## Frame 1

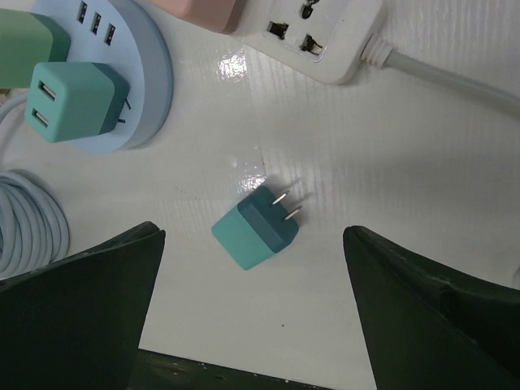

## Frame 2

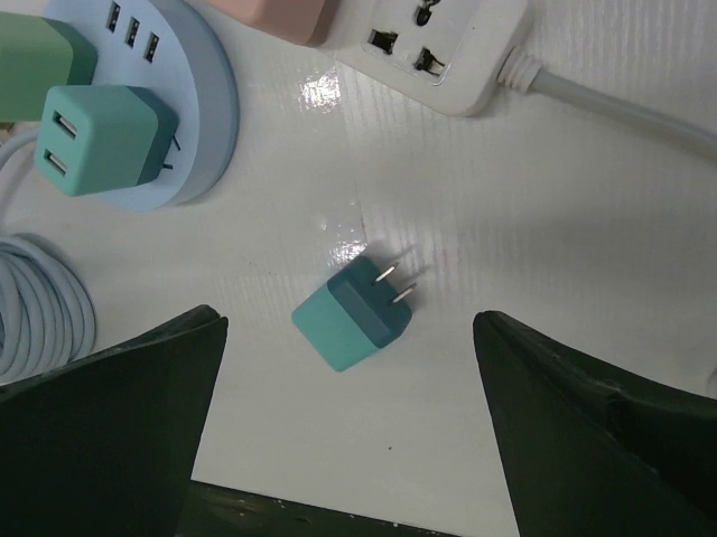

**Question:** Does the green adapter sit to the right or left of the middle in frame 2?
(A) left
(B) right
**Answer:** (A) left

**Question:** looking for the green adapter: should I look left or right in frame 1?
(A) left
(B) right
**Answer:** (A) left

